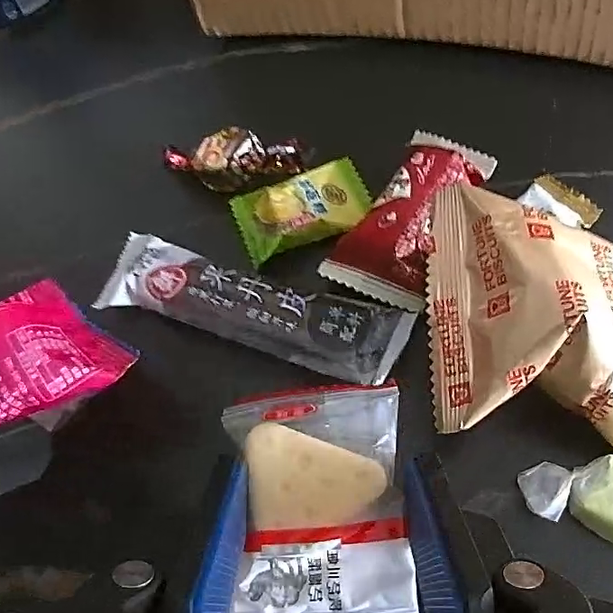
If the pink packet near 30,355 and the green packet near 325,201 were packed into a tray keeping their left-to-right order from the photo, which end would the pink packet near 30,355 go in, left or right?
Left
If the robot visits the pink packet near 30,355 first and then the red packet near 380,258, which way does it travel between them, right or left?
Right
